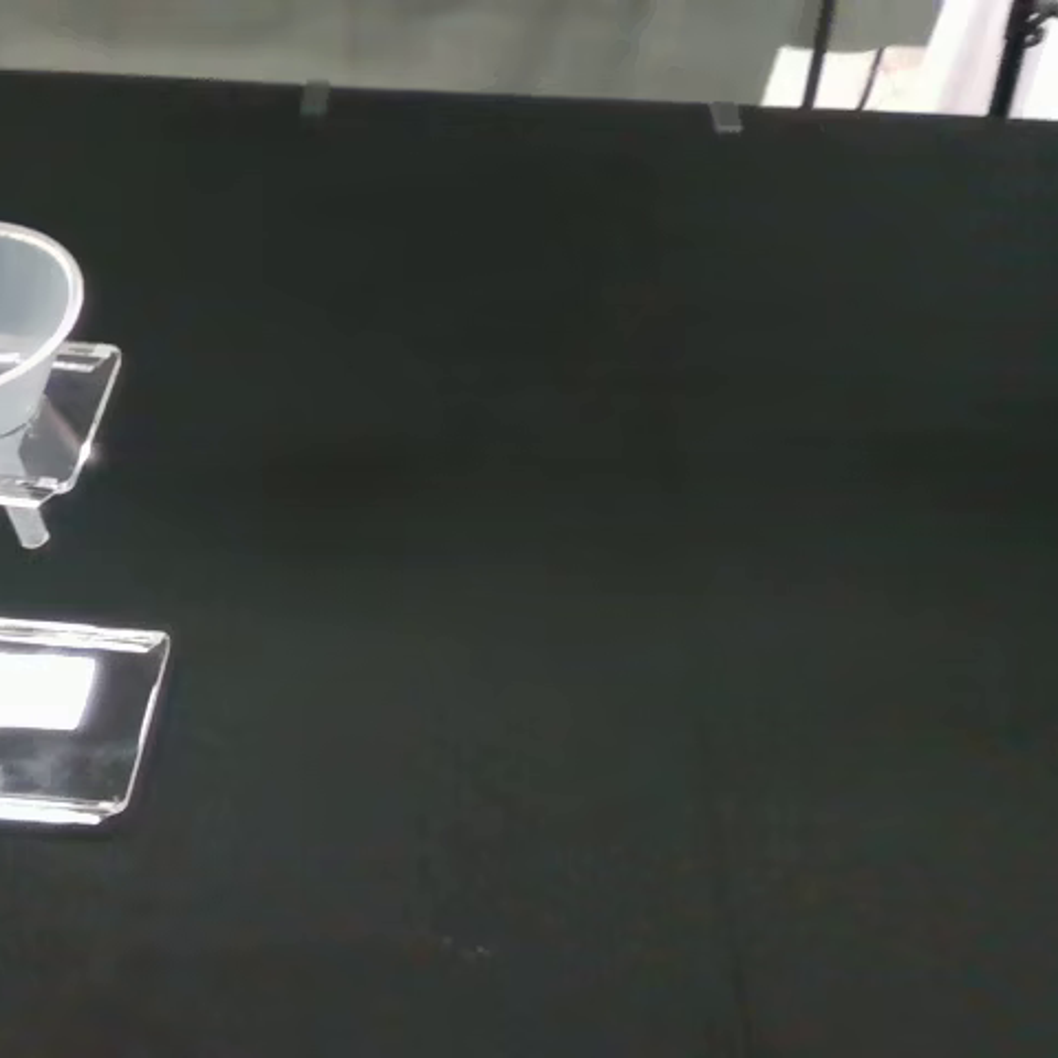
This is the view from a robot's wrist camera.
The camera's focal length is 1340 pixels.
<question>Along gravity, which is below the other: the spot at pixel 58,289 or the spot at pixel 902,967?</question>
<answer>The spot at pixel 902,967 is lower.</answer>
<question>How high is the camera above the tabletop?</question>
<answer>The camera is at 0.475 m.</answer>
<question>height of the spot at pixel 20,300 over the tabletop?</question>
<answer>Its height is 0.208 m.</answer>
